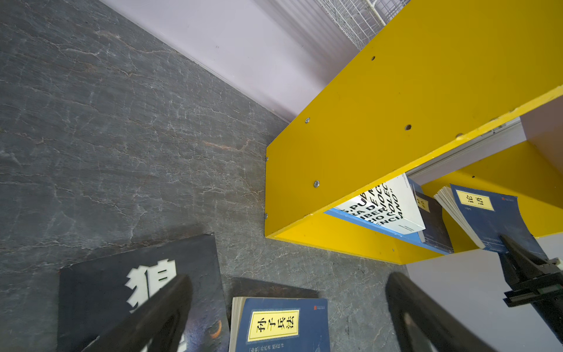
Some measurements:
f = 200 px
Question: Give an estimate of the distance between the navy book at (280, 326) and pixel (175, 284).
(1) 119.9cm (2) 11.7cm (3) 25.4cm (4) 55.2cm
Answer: (3) 25.4cm

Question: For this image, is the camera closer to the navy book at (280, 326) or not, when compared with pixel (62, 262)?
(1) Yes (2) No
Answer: (2) No

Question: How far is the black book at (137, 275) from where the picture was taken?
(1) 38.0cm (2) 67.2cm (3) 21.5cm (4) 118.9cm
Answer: (3) 21.5cm

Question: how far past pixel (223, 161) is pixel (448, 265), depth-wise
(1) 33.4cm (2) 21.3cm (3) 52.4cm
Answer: (2) 21.3cm

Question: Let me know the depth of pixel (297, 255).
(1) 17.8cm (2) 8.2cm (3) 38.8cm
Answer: (3) 38.8cm

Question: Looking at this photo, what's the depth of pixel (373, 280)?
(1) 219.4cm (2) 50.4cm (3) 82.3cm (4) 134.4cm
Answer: (2) 50.4cm

